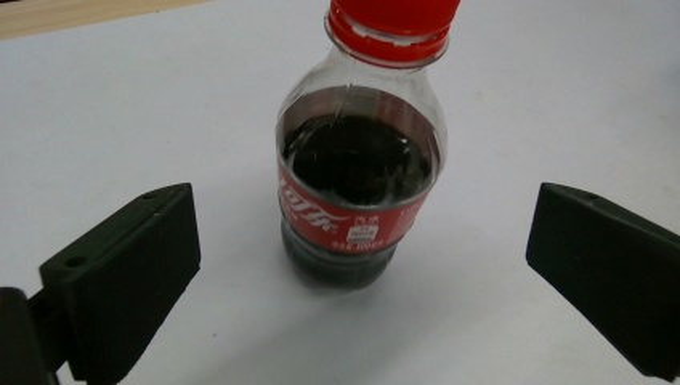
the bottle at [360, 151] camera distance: 121 millimeters
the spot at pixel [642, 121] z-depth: 303 millimeters
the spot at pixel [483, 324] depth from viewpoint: 195 millimeters
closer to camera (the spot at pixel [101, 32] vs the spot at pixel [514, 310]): the spot at pixel [514, 310]
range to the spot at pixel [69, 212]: 207 millimeters
